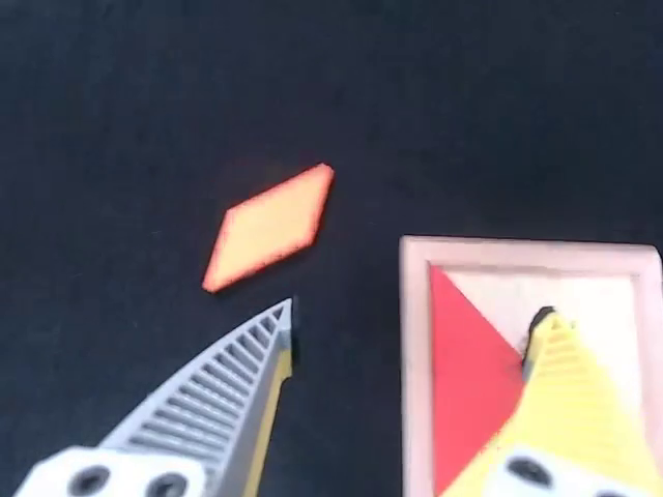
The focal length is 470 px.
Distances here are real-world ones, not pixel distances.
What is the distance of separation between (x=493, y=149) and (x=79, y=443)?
0.22 metres

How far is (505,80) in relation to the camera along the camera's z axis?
0.23m

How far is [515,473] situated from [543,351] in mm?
40

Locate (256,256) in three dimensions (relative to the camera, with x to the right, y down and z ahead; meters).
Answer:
(-0.028, 0.006, 0.207)

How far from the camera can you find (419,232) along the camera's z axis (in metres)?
0.22

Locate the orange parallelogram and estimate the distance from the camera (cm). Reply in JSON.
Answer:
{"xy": [269, 226], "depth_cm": 21.0}

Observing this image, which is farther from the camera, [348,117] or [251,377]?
[348,117]

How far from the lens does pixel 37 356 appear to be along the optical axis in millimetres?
194

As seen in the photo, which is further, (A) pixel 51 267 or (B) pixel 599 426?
(A) pixel 51 267

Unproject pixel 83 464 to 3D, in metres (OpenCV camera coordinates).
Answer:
(-0.036, 0.034, 0.072)

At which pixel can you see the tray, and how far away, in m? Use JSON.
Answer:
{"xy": [413, 361], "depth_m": 0.203}

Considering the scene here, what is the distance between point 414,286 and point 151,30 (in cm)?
17.0

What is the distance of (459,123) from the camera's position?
0.23 meters

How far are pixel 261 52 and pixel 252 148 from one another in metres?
0.05

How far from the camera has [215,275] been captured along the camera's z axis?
204mm

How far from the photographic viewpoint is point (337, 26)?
0.759ft

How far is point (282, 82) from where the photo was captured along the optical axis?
0.22 m

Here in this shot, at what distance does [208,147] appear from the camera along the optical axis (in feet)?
0.71

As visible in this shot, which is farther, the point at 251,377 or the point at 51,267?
the point at 51,267
